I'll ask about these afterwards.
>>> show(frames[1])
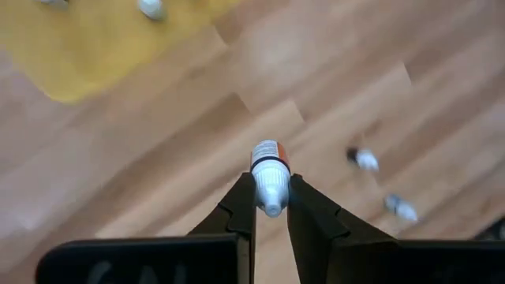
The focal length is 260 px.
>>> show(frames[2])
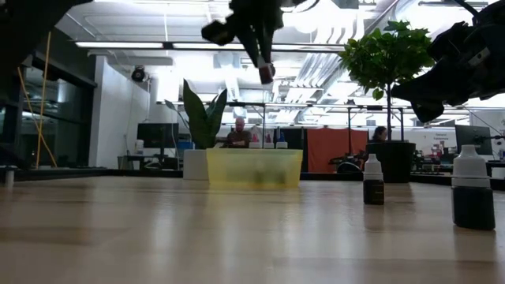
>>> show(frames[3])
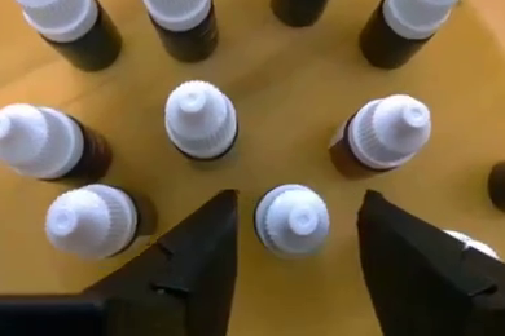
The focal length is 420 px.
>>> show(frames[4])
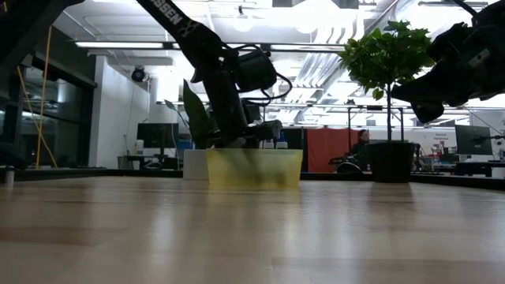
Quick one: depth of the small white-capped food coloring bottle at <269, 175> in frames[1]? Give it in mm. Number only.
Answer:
100
